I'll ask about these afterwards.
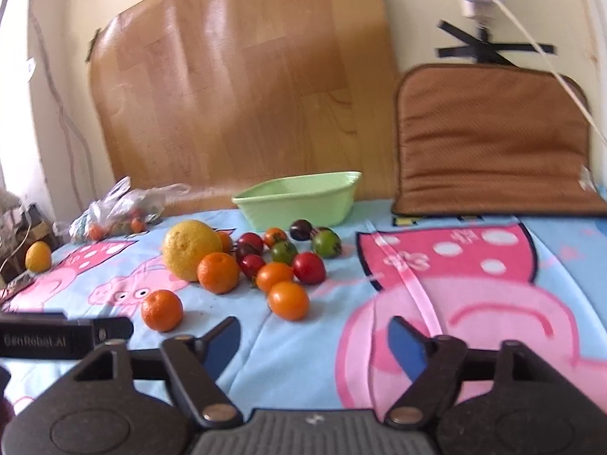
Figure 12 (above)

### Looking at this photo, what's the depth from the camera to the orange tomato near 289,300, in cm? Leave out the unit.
23.1

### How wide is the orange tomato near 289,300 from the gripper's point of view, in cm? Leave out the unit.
3.3

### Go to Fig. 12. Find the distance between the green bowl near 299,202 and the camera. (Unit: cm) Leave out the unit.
39.9

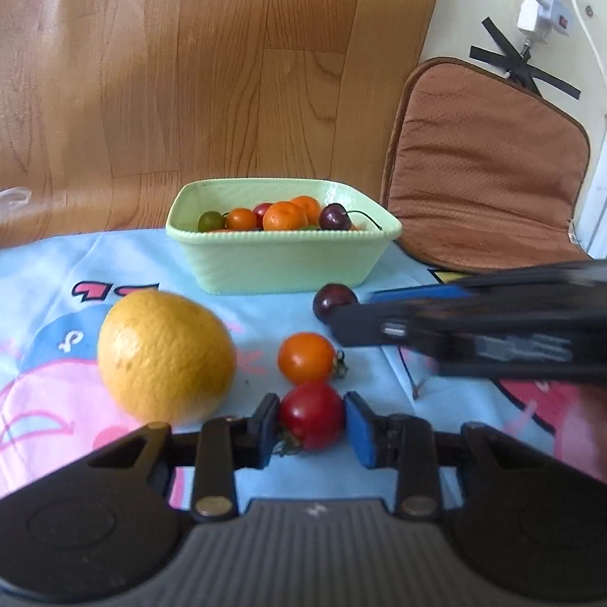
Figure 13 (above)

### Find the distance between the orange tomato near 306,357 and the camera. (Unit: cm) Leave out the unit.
16.8

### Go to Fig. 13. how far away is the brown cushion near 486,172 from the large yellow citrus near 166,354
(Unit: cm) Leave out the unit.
44.8

